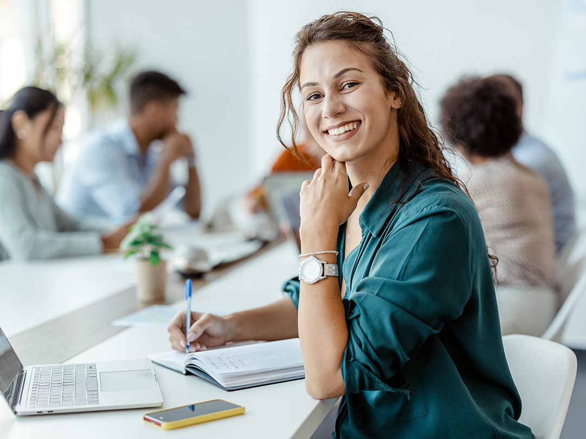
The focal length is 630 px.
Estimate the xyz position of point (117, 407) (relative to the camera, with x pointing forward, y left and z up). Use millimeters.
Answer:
(1070, 298, -320)

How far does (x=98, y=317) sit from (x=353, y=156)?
0.89 metres

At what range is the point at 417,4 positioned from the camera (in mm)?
4079

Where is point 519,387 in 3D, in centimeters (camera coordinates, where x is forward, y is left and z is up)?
(132, -48, -36)

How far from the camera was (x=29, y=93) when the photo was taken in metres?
2.65

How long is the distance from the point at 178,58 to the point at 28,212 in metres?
3.27

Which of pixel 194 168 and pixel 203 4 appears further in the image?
pixel 203 4

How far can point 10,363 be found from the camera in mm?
1143

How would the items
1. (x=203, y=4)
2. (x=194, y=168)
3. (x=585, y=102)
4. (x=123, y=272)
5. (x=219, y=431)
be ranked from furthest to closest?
(x=203, y=4), (x=194, y=168), (x=585, y=102), (x=123, y=272), (x=219, y=431)

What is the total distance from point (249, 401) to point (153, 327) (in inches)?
22.3

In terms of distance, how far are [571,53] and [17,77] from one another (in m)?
3.85

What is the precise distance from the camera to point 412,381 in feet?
3.51

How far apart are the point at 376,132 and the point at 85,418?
0.74 meters

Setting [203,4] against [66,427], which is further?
[203,4]

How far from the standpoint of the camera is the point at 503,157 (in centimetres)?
238

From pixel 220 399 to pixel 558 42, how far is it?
3186mm

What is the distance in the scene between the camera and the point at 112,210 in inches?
141

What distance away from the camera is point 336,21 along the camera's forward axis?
124 centimetres

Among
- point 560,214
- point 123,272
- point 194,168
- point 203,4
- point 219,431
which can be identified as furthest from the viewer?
point 203,4

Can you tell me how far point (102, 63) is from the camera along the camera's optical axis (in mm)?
5258

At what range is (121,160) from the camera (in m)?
3.62

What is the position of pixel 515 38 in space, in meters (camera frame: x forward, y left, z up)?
(3.78, -1.34, 1.09)

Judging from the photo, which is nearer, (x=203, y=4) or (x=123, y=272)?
(x=123, y=272)
